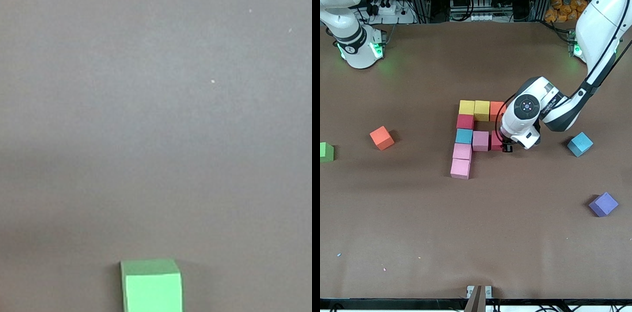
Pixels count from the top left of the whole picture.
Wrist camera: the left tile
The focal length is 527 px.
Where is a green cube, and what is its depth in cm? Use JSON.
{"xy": [152, 293], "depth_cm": 55.3}
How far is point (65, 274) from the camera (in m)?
0.612
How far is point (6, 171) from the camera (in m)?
0.597
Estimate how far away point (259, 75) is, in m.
0.585
